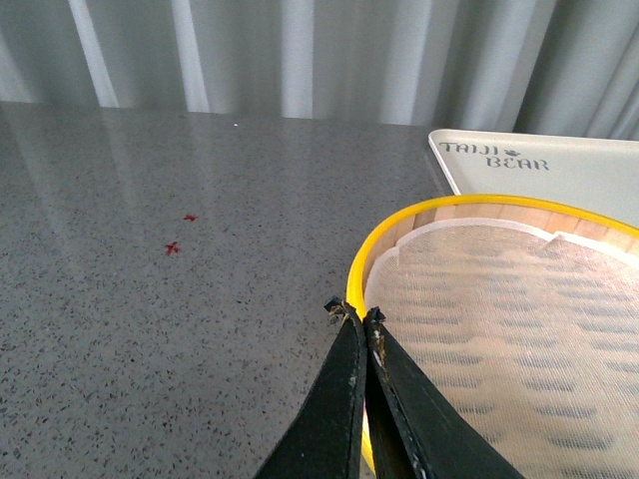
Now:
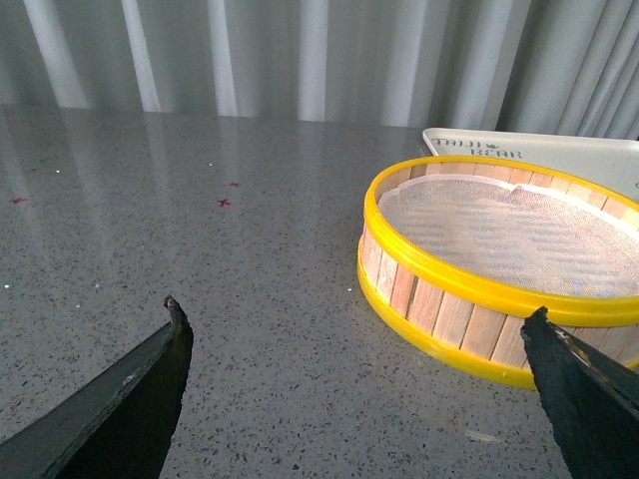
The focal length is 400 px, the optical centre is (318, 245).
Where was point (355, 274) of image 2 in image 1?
hidden
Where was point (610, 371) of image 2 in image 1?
on the gripper
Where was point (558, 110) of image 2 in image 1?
[589, 107]
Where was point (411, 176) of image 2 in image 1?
[415, 224]
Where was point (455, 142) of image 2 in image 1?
[468, 147]
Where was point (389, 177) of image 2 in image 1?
[386, 232]
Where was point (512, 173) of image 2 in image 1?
[551, 218]
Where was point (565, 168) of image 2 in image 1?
[600, 183]
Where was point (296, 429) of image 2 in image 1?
out of view
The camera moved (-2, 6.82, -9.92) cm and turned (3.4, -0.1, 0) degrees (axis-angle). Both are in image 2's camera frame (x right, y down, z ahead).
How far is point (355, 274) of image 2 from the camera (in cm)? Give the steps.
In image 1: hidden, so can't triangulate
Estimated depth: about 33.0 cm
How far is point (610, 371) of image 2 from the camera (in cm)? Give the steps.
In image 1: it moves with the camera, so can't triangulate
Estimated depth: about 7.7 cm
